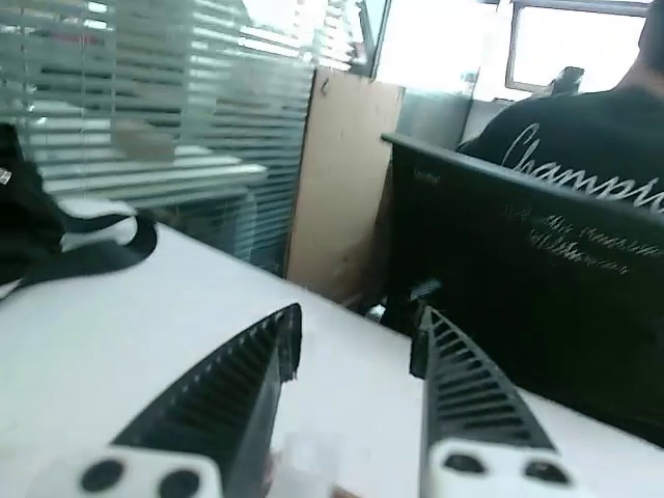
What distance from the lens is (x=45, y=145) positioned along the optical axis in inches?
30.54

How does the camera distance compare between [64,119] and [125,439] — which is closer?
[125,439]

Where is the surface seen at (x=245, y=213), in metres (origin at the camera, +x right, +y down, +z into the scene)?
(-0.235, -0.090, 1.163)

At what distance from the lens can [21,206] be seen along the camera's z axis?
0.441 metres

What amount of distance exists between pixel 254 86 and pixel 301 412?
0.889 meters

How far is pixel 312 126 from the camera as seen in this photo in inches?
41.22

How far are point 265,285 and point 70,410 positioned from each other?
23.6cm

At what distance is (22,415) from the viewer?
0.309 metres

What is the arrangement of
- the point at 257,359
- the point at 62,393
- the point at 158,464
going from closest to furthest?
1. the point at 158,464
2. the point at 257,359
3. the point at 62,393

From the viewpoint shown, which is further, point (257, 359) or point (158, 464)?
point (257, 359)

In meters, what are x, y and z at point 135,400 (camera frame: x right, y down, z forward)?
(-0.147, 0.109, 0.337)

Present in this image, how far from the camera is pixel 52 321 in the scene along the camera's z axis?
1.320 feet

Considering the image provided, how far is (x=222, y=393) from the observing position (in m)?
0.097

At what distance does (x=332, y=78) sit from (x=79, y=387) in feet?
2.862

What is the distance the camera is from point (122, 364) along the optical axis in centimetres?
37.0

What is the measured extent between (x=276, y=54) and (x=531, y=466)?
1.139 m

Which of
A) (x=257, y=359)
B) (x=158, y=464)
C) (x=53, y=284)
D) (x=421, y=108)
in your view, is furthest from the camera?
(x=421, y=108)

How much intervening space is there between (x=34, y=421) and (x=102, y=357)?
73mm

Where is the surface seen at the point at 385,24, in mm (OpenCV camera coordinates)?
(127, -627, 1307)

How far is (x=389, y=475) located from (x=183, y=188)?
821 millimetres

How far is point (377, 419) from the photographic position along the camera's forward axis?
14.21 inches

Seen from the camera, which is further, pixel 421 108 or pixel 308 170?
pixel 421 108

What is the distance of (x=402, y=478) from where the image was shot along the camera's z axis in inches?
12.42
